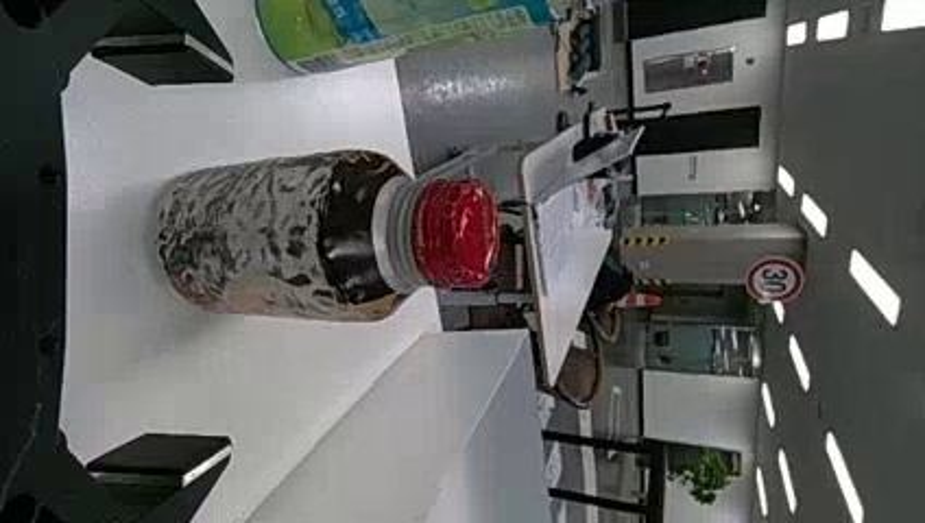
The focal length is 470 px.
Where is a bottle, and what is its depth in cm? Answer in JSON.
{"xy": [306, 236], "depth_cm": 15.0}
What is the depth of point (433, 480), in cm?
23.4
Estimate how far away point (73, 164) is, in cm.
16.5
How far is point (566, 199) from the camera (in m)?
1.310
